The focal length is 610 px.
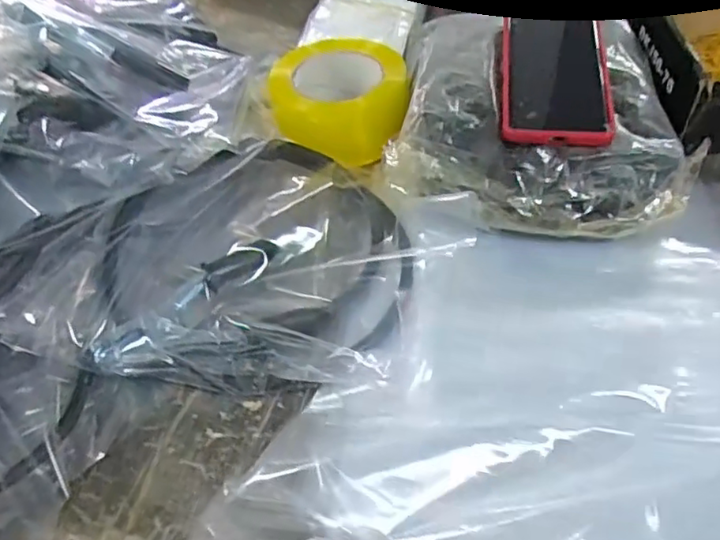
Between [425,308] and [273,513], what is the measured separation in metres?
0.179

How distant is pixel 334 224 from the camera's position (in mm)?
464

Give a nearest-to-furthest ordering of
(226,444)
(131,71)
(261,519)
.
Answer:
(261,519) → (226,444) → (131,71)

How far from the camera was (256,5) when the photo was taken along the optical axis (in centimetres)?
70.8

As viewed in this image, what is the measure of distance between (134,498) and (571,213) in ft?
1.093

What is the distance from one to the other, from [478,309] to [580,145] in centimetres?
13.8

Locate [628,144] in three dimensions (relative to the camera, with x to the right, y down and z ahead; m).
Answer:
(0.192, -0.089, 0.439)

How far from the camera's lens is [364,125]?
1.695 feet

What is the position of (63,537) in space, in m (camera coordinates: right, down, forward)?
(-0.163, 0.147, 0.338)

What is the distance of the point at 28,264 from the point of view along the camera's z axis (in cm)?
39.0

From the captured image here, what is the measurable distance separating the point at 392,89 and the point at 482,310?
208mm

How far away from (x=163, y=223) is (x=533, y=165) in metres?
0.269

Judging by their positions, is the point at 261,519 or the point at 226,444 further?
the point at 226,444

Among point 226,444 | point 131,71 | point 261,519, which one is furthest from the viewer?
point 131,71

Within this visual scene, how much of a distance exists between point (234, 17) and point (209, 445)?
0.506m

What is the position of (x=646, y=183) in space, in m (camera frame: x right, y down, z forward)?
(0.202, -0.061, 0.433)

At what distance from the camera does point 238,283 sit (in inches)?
16.62

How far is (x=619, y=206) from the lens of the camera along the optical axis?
0.430 m

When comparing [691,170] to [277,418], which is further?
[691,170]

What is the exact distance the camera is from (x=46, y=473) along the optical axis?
13.71 inches

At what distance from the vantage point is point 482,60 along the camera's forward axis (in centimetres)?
48.9

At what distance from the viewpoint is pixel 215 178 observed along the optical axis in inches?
18.63

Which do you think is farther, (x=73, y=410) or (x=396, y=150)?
(x=396, y=150)
